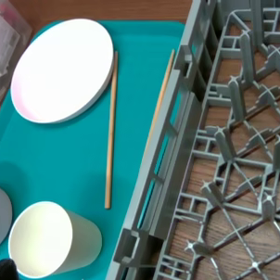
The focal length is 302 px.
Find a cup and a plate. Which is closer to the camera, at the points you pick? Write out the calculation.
Cup: at (53, 241), depth ≈ 30.1 cm
Plate: at (59, 70), depth ≈ 49.1 cm
Compare the depths: 30.1 < 49.1
Closer: cup
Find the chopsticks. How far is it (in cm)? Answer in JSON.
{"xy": [110, 130], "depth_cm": 41.5}
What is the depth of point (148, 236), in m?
0.301
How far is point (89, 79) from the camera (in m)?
0.464
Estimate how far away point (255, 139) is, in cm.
33.2
